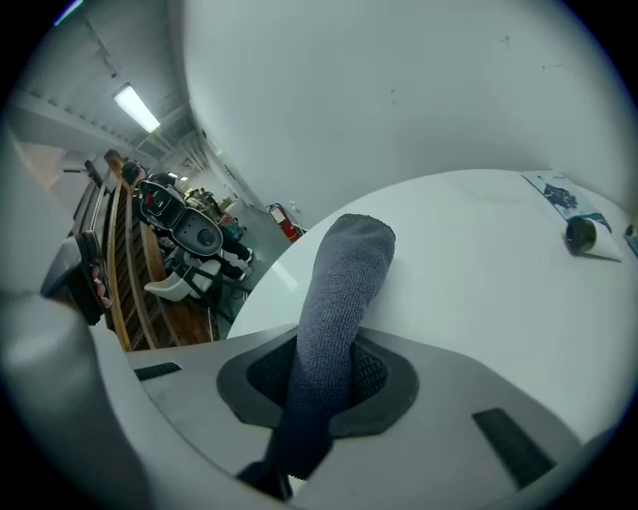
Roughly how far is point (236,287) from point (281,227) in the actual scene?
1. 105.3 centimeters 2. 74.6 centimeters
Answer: 2. 74.6 centimeters
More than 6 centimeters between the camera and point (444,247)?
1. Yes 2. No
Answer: 1. Yes
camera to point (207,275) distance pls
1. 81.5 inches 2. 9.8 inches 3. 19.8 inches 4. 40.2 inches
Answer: 4. 40.2 inches
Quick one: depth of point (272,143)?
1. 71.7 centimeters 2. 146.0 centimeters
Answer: 1. 71.7 centimeters
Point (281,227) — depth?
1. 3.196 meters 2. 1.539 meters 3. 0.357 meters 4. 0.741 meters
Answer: 2. 1.539 meters
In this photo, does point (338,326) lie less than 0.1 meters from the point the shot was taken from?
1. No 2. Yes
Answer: 2. Yes
